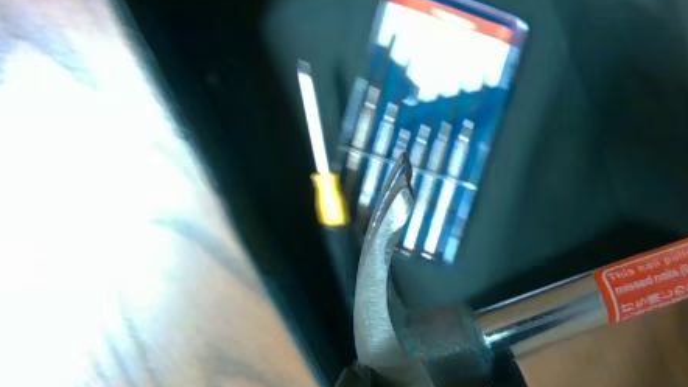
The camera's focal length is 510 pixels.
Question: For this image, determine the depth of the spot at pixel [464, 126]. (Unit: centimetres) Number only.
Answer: 25.8

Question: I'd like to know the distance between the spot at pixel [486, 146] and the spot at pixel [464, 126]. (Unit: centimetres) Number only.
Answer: 1.6

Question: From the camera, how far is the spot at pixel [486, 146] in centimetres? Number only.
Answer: 26.1

